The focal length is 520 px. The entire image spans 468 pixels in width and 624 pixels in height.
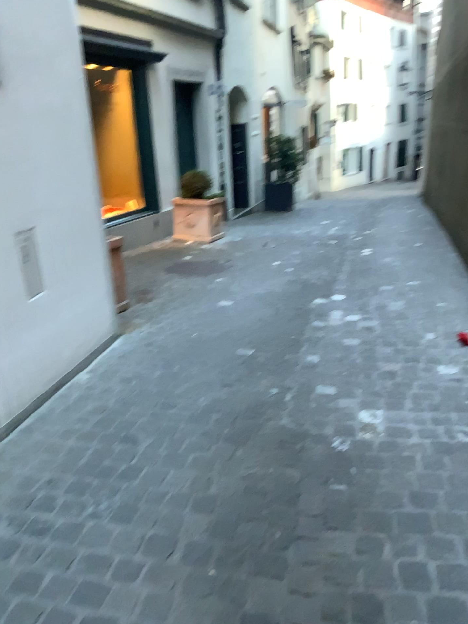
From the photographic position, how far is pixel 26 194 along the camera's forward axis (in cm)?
244

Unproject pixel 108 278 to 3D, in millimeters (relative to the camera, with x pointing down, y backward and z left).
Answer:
(-231, -3612, 869)

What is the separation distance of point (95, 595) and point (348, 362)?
197 centimetres

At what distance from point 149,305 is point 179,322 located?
0.54 metres

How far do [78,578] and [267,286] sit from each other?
344 centimetres

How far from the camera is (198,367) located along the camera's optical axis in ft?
9.89

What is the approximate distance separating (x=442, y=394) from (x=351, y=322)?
1.17m

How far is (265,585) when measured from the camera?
1.51 m

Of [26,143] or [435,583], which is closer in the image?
[435,583]

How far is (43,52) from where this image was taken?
2.58m

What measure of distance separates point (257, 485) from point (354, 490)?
351mm

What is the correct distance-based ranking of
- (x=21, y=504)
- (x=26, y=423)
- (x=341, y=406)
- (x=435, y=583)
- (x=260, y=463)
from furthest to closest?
(x=341, y=406) > (x=26, y=423) > (x=260, y=463) > (x=21, y=504) > (x=435, y=583)

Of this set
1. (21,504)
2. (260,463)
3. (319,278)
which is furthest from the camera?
(319,278)

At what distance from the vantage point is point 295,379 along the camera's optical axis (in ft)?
9.36

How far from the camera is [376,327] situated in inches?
142

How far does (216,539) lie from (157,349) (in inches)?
67.5

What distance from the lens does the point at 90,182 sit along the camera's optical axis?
10.1 feet

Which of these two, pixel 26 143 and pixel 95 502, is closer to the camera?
pixel 95 502

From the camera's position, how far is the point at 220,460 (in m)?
2.12

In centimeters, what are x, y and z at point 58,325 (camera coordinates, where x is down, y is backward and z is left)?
(7, -275, 92)

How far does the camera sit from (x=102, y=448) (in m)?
2.19

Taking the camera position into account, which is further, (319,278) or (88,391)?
(319,278)

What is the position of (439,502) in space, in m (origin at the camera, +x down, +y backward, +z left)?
(0.66, -1.83, -0.71)
